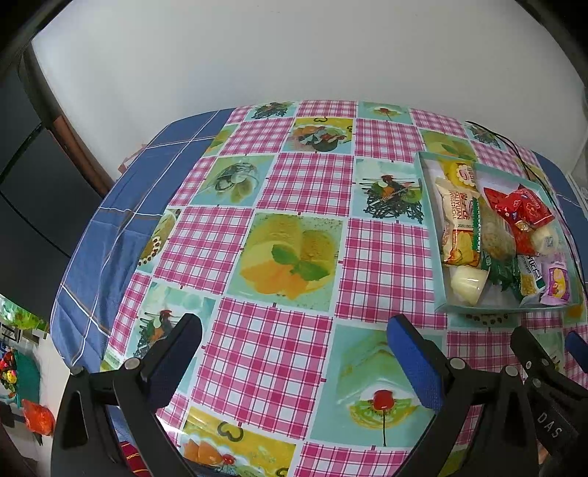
**Question:** Now find how far the spot at (233, 80) is from the spot at (244, 387). Use millimeters.
**Answer:** approximately 634 mm

**Question:** Where along the depth axis is the spot at (199, 259), counting from the camera? Use millimeters.
**Answer:** approximately 270 mm

**Question:** I'm wondering how far the spot at (168, 225) is from the shallow teal box at pixel (441, 290). Use millimeters.
**Answer:** approximately 370 mm

**Question:** Quick check: how far is the spot at (325, 395) from the spot at (141, 137)? Use millimeters.
**Answer:** approximately 1021 mm

